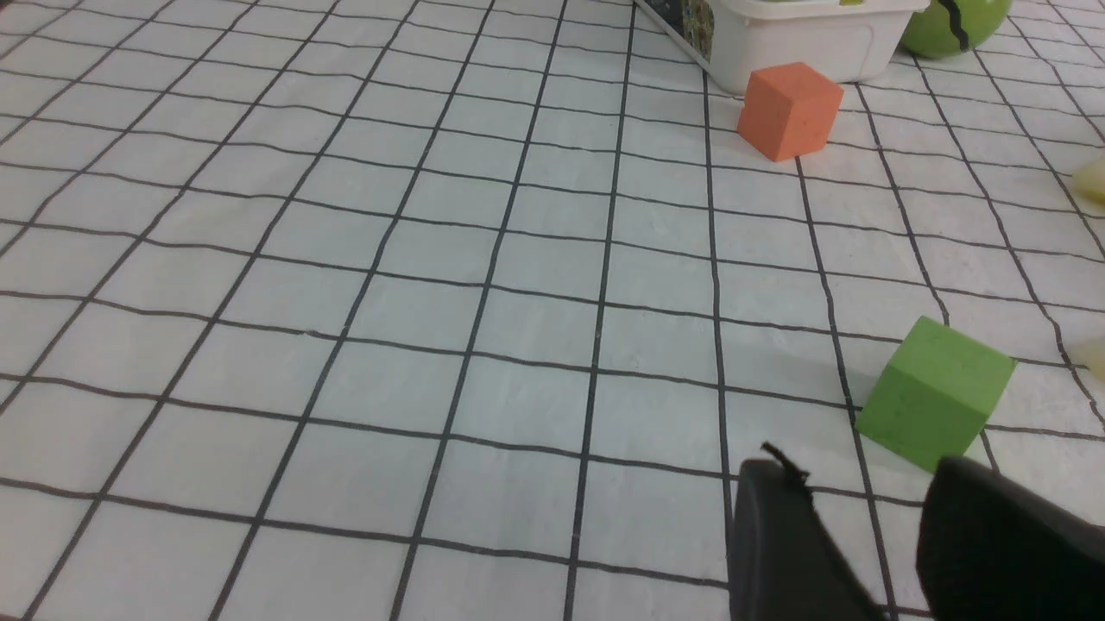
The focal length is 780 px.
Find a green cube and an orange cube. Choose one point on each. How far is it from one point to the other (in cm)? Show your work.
Green cube: pixel (937, 392), depth ≈ 25.2 cm
Orange cube: pixel (790, 108), depth ≈ 39.1 cm
Offset in the image plane ≈ 13.0 cm
Depth offset = 39.1 − 25.2 = 13.9 cm
Distance = √(offset in the image plane² + depth offset²) = √(13.0² + 13.9²) = 19.0 cm
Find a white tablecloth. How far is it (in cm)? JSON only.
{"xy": [388, 302], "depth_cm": 30.5}
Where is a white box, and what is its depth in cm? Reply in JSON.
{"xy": [803, 40], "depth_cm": 43.9}
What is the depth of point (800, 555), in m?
0.090
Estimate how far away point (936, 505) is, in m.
0.108
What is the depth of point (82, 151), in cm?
36.0
